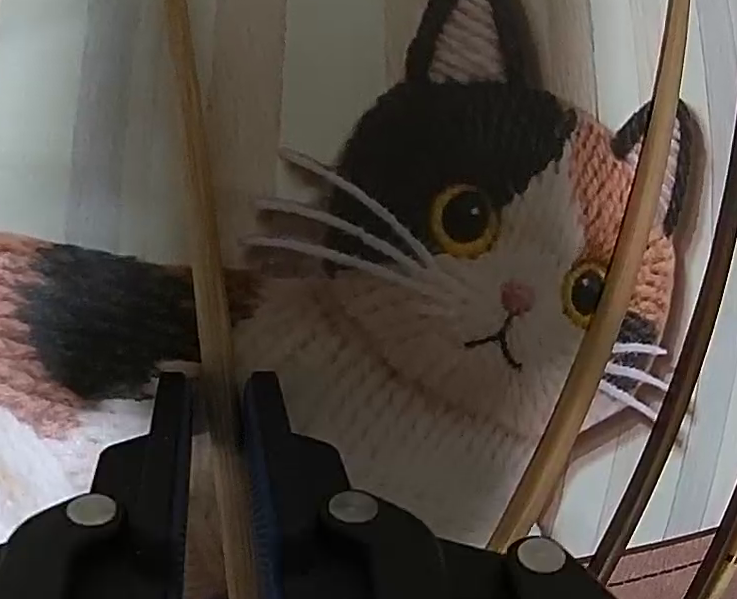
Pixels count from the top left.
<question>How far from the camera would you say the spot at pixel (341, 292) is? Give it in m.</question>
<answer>0.172 meters, roughly.</answer>
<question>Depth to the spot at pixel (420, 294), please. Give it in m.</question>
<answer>I'd say 0.178 meters.</answer>
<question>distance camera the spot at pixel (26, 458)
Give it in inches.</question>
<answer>Around 6.0 inches.</answer>
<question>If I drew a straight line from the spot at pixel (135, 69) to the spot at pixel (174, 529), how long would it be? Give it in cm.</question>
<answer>Best guess: 12.8 centimeters.</answer>
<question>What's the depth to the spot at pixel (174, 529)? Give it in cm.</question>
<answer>Its depth is about 7.9 centimeters.</answer>
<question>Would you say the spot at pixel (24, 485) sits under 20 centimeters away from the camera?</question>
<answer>Yes</answer>
